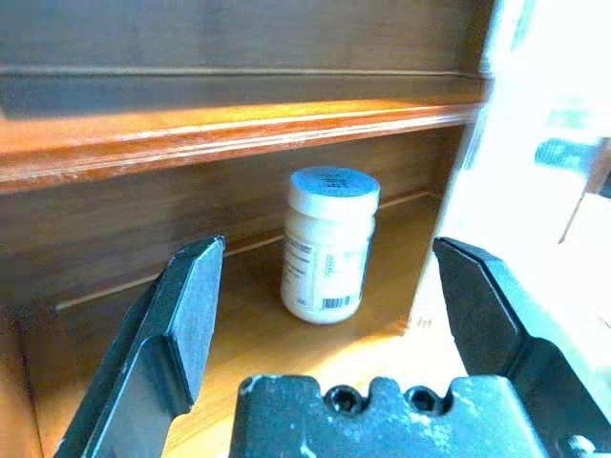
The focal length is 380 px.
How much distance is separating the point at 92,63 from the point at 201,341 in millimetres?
245

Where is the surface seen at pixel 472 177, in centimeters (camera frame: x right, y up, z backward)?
(11.4, 3.4, -25.0)

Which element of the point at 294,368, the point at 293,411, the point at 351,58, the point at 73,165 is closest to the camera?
the point at 293,411

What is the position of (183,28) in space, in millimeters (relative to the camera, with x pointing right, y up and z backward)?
(-87, 147, -272)

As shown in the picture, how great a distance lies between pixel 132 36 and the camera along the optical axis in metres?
0.257

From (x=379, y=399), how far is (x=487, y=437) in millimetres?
16

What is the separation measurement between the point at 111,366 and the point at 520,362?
75 millimetres

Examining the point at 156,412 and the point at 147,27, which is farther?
the point at 147,27

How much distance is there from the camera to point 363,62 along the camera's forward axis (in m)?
0.379

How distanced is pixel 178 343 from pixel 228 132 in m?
0.126

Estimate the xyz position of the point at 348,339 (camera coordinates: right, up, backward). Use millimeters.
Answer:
(34, -82, -279)

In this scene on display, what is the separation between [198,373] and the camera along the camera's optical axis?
8.2 centimetres

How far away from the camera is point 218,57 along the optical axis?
295 mm

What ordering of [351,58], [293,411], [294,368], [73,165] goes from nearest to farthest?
[293,411] → [73,165] → [294,368] → [351,58]

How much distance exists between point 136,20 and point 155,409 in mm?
269

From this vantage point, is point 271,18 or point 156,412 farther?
point 271,18

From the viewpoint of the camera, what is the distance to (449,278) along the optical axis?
103mm

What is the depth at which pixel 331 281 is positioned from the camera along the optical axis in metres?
0.283

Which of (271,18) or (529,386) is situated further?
(271,18)

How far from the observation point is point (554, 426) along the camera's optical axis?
0.214 ft

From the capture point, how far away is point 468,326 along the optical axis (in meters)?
0.090

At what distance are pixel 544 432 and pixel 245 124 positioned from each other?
0.531 ft

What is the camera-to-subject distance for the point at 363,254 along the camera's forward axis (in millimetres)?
288
